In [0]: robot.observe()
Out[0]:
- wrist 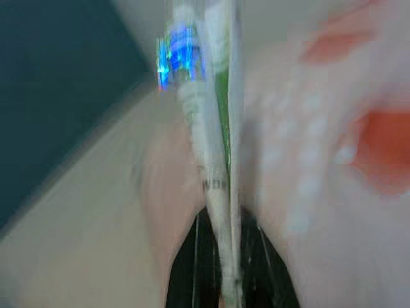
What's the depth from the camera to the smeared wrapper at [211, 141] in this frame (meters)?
0.098
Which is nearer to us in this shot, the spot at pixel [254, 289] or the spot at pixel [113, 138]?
spot at pixel [254, 289]
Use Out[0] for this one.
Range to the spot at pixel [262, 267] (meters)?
0.075
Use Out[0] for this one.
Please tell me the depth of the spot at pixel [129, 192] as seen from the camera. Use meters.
0.477
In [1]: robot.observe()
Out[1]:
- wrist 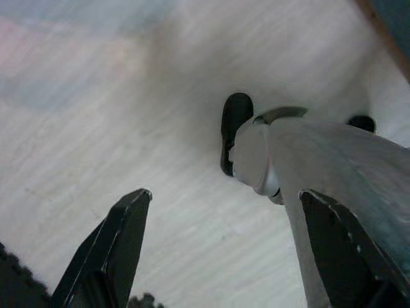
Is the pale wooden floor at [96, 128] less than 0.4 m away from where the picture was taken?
no
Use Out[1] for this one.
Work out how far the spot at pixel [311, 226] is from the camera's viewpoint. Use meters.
0.107
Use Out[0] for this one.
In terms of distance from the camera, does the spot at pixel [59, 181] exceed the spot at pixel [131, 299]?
yes
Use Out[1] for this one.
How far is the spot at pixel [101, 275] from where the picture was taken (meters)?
0.069
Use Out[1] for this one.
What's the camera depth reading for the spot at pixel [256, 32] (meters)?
0.521
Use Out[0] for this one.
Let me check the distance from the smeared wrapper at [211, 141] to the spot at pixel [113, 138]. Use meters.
0.772
